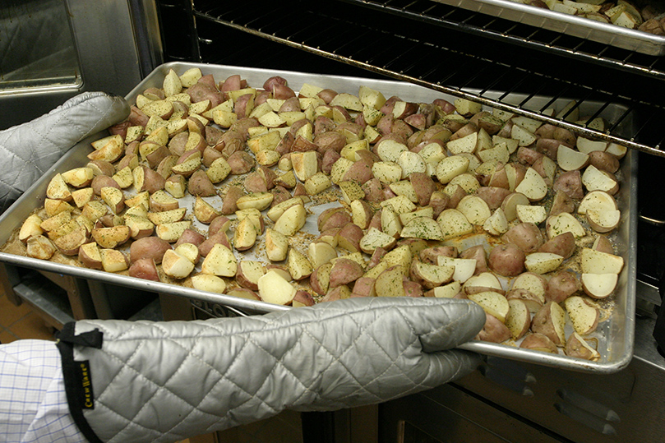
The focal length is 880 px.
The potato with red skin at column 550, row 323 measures 39 millimetres across.
